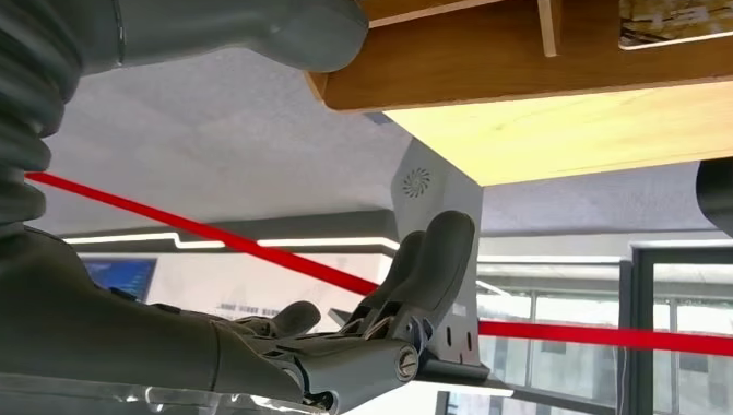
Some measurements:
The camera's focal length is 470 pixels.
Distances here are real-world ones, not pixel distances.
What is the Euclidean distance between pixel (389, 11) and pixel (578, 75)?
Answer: 2.9 in
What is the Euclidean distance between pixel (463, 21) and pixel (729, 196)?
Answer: 31.1 in
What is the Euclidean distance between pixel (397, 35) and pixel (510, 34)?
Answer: 2.0 in
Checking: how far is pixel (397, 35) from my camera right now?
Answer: 8.4 in
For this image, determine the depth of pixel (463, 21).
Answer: 7.8 in
